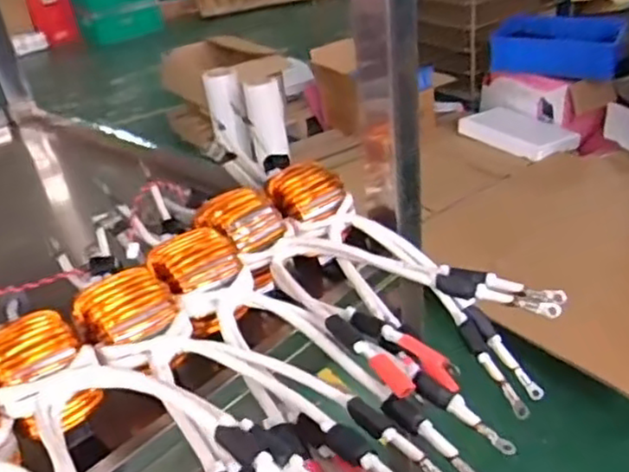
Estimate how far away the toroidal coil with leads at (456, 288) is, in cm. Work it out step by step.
Edge pixels: (268, 169), (543, 399)
Actual size ≈ 31.0 cm
Size in the image = sqrt((543 - 268)^2 + (399 - 169)^2) = 359 px
Focal length ≈ 680 px
Distance = focal length * actual size / size in the image = 680 * 31.0 / 359 = 58.7 cm
